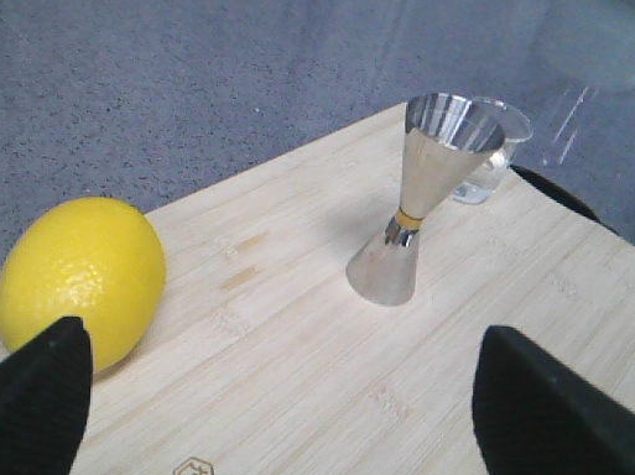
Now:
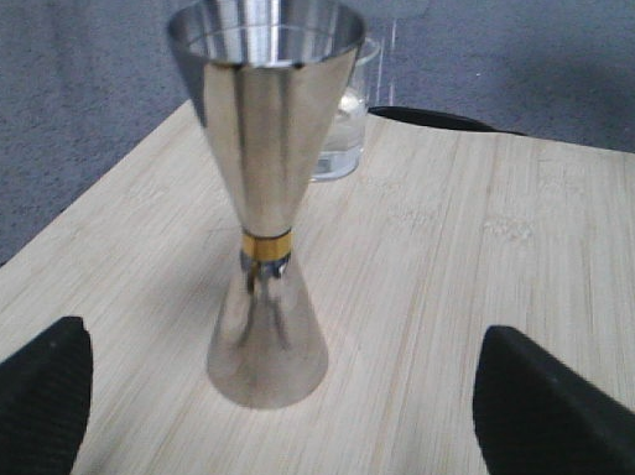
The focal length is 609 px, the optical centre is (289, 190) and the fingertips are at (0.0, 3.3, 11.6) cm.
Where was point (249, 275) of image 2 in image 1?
[392, 231]
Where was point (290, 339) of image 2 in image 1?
[398, 274]
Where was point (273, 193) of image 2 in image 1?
[422, 197]
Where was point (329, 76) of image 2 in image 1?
[472, 157]
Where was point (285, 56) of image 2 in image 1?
[455, 142]
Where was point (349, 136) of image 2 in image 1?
[487, 181]
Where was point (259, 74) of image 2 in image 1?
[438, 146]
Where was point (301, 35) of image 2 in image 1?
[473, 128]
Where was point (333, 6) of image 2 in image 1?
[495, 122]
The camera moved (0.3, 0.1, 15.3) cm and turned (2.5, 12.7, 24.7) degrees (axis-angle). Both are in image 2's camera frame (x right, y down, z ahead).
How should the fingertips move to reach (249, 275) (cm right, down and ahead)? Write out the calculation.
In image 1: (392, 231)
Lens distortion: small
With the camera's turn undone = (392, 231) rotated by (-2.5, -12.7, -24.7) degrees = (273, 238)
Disparity in y = 238 - 275 = -37 px
Pixels from centre = 238 - 190 = 48 px
Depth = (focal length * move down - pixels from centre * move ahead) / disparity = (609 * 0.1 - 48 * 15.3) / (-37) = (60.9 - 734.4) / (-37) = -673.5 / (-37) = 18.2 cm
Right of the camera = (x - centre x) * depth / focal length = (249 - 289) * 18.2 / 609 = -1.2 cm
Down from the camera = (y - centre y) * depth / focal length = (275 - 190) * 18.2 / 609 = 2.5 cm
Offset = (right, down, depth) - fingertips = (-1.2, 2.5, 18.2) - (0.0, 3.3, 11.6) = (-1.2, -0.8, 6.6) cm
Between the fingers? no
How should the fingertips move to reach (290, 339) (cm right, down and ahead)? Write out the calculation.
In image 1: (398, 274)
Lens distortion: small
With the camera's turn undone = (398, 274) rotated by (-2.5, -12.7, -24.7) degrees = (296, 274)
Disparity in y = 274 - 339 = -65 px
Pixels from centre = 274 - 190 = 84 px
Depth = (focal length * move down - pixels from centre * move ahead) / disparity = (609 * 0.1 - 84 * 15.3) / (-65) = (60.9 - 1285.2) / (-65) = -1224.3 / (-65) = 18.8 cm
Right of the camera = (x - centre x) * depth / focal length = (290 - 289) * 18.8 / 609 = 0.0 cm
Down from the camera = (y - centre y) * depth / focal length = (339 - 190) * 18.8 / 609 = 4.6 cm
Offset = (right, down, depth) - fingertips = (0.0, 4.6, 18.8) - (0.0, 3.3, 11.6) = (0.0, 1.3, 7.2) cm
Between the fingers? no
